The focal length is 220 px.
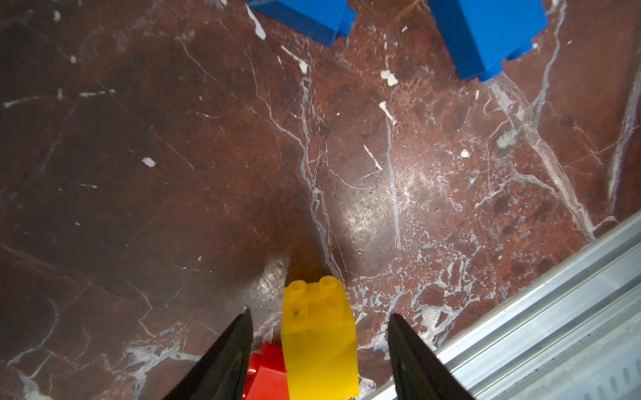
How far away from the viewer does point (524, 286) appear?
0.14 m

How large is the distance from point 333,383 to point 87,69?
6.46 inches

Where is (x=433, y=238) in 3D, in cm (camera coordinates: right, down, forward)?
(6.5, 2.1, 12.8)

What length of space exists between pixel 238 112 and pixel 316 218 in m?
0.06

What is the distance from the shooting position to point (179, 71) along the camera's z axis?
0.319 ft

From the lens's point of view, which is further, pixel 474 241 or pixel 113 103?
pixel 474 241

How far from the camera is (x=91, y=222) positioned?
0.347 ft

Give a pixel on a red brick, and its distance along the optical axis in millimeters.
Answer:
[267,376], 116 millimeters

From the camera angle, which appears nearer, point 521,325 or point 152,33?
point 152,33

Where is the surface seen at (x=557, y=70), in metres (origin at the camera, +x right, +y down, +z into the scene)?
(0.123, -0.062, 0.116)

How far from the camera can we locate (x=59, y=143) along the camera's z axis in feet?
0.32

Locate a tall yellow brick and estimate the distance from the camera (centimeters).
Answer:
(319,339), 9.6 centimeters

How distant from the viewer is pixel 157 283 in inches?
4.54

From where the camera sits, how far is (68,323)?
4.50 inches

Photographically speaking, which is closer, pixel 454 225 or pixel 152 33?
pixel 152 33

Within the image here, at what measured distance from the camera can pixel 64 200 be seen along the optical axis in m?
0.10

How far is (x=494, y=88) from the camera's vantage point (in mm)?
114

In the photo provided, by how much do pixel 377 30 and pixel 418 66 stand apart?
0.03m
